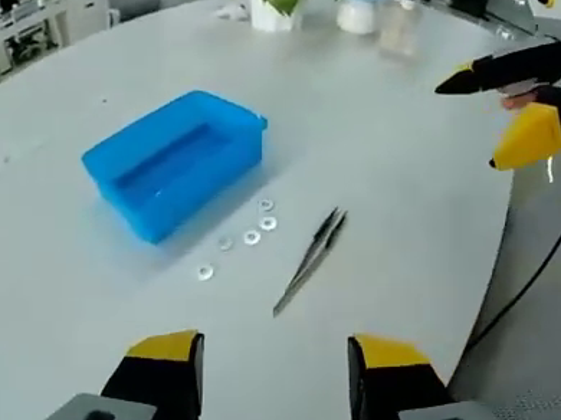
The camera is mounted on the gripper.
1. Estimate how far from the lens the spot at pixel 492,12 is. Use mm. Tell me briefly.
Its depth is about 3811 millimeters.
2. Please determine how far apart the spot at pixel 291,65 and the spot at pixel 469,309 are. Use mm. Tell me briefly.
Approximately 495 millimeters.
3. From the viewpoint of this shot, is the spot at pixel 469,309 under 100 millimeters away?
No.
